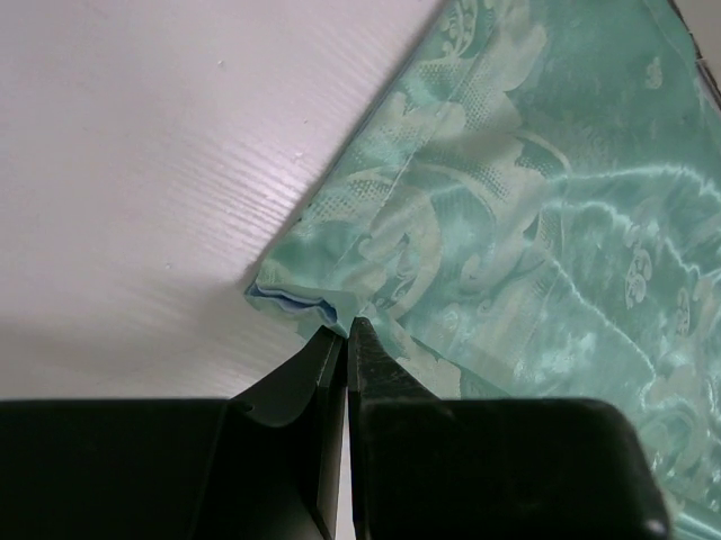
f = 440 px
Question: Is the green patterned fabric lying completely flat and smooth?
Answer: No, it has creases and ripples, and one corner is lifted up.

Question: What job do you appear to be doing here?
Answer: Folding or spreading out a cloth.

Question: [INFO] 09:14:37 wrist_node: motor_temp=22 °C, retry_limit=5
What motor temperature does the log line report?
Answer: 22 °C

Question: Need the closer of the cloth at (531, 204) and point (700, 169) to the camera.
Answer: cloth at (531, 204)

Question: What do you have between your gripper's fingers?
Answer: The gripper is pinching the edge of a piece of fabric near its corner.

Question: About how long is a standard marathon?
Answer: A standard marathon is about 42.2 kilometres long.

Question: I want to know how far point (620, 305) is from the camera. (in mm) Digits only.
Answer: 308

